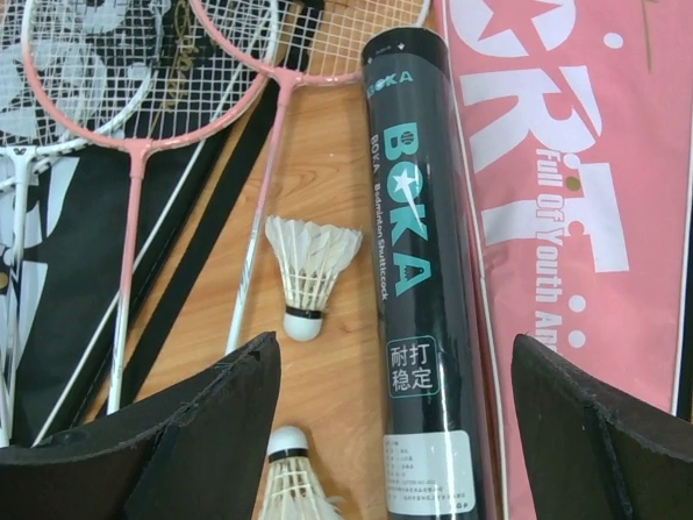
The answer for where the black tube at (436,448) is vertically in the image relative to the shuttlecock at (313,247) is down.
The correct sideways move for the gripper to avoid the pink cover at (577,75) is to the left.
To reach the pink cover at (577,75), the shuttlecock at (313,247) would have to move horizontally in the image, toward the right.
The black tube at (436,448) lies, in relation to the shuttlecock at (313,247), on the right side of it in the image.
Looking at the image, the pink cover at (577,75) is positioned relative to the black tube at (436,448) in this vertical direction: up.
